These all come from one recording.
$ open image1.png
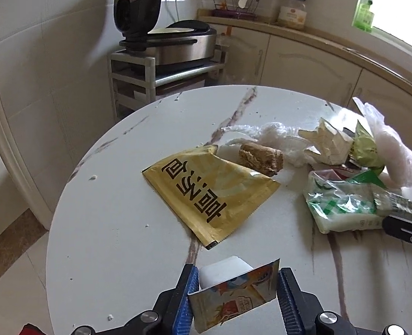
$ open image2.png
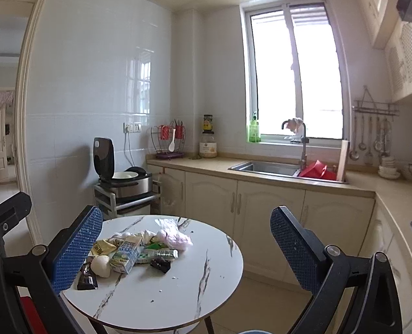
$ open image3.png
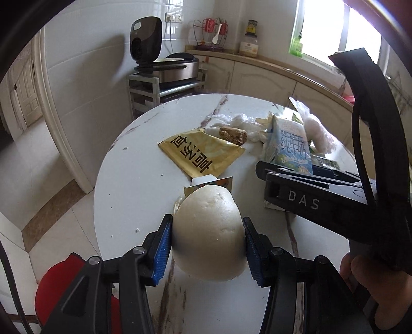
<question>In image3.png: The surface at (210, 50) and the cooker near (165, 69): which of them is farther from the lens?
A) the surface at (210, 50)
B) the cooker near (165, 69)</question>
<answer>A</answer>
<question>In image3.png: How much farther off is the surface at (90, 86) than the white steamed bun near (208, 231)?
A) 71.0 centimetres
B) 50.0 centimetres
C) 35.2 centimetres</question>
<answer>B</answer>
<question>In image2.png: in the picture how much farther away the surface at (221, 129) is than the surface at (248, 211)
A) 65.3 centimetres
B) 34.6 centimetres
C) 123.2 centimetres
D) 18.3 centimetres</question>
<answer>A</answer>
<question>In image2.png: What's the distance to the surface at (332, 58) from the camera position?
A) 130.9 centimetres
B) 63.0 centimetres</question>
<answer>A</answer>
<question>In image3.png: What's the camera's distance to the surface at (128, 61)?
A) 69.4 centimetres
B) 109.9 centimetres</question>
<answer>A</answer>
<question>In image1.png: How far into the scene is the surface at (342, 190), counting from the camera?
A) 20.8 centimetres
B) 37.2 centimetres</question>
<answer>A</answer>
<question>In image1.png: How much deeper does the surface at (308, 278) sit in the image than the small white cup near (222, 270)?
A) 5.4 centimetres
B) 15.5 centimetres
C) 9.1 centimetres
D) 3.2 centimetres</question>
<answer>D</answer>
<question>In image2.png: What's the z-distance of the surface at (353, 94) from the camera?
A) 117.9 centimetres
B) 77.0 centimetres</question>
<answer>A</answer>
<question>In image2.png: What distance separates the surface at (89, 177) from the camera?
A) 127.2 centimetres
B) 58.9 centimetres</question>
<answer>A</answer>
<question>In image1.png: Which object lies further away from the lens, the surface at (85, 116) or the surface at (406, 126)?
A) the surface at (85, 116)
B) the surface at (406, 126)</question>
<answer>A</answer>
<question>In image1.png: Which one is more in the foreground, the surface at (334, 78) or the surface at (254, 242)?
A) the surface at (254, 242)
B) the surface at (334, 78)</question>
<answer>A</answer>
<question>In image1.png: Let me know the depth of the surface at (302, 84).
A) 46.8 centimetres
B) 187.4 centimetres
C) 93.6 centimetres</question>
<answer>C</answer>
